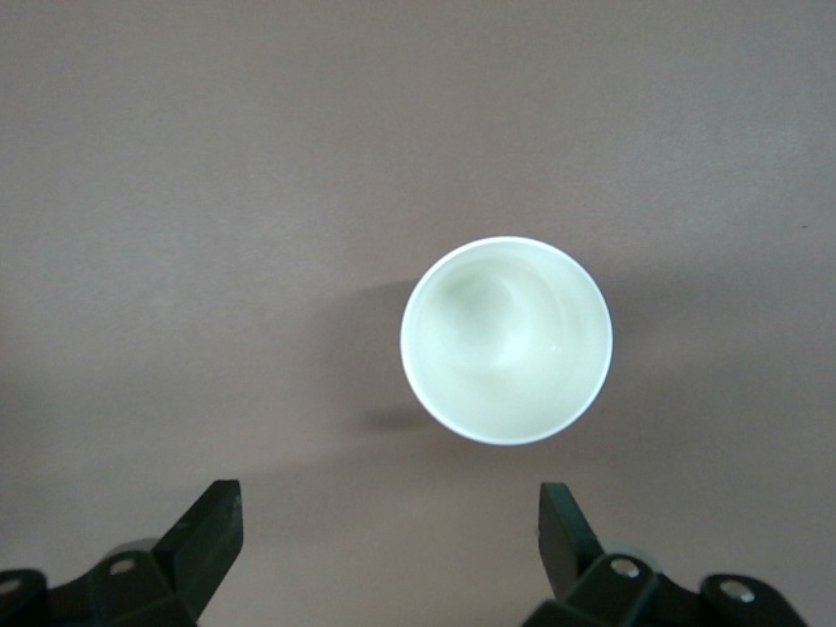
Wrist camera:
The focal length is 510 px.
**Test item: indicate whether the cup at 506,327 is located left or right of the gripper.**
right

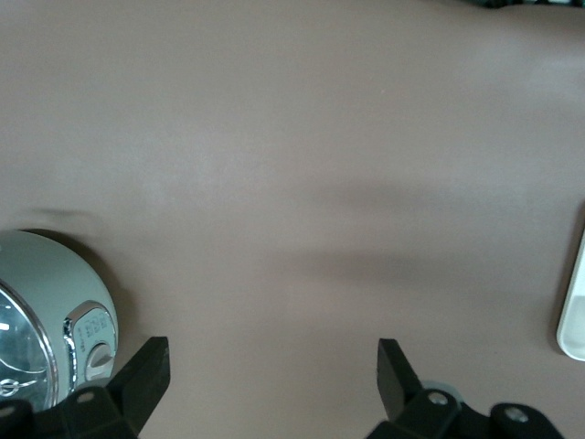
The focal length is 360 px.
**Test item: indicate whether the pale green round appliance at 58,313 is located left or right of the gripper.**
left

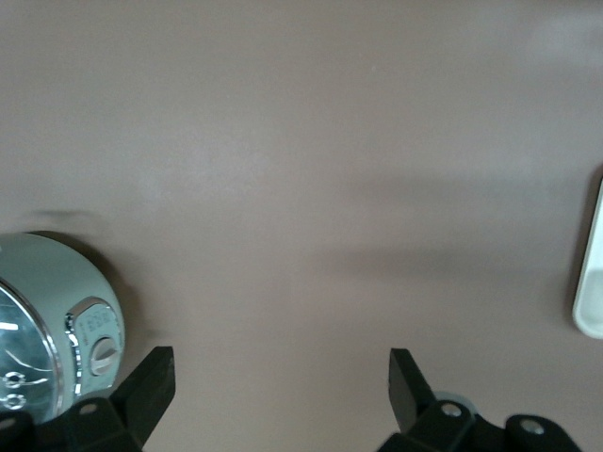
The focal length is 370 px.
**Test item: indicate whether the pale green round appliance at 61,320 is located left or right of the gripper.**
left

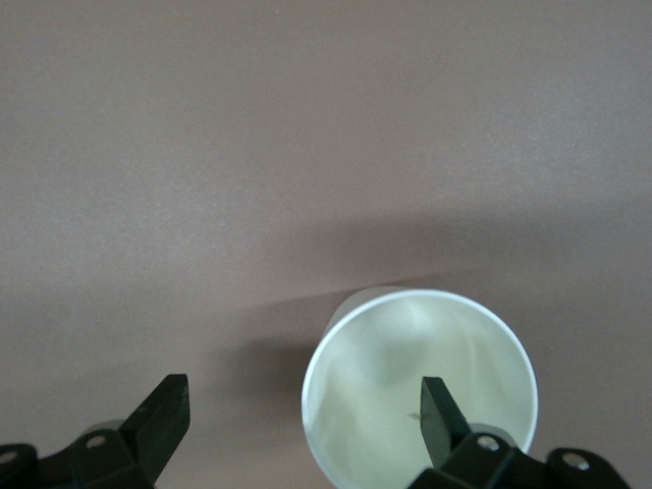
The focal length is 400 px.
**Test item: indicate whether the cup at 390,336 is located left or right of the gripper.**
right

